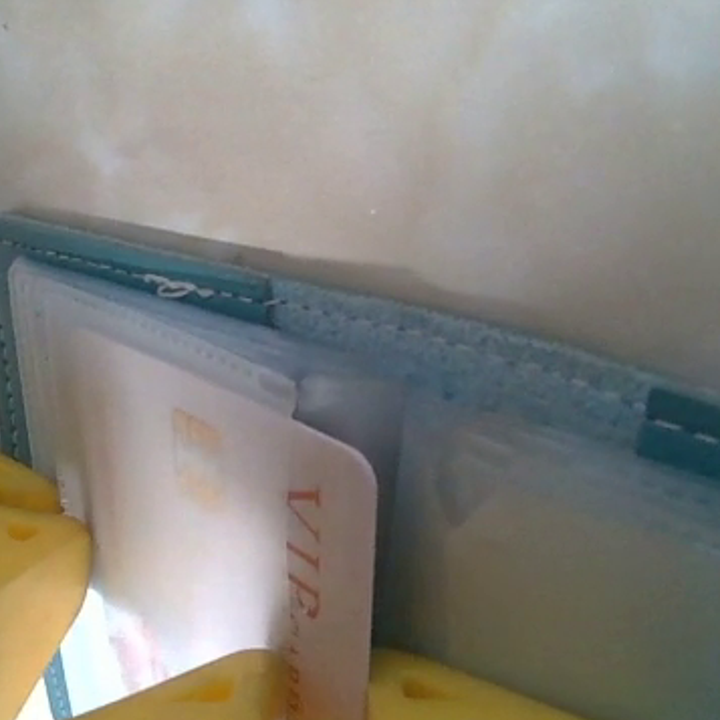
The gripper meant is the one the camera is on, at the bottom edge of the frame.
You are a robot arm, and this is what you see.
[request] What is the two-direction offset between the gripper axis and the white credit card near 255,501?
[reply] left: 0.7 cm, up: 2.3 cm
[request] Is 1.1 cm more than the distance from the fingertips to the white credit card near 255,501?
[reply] no
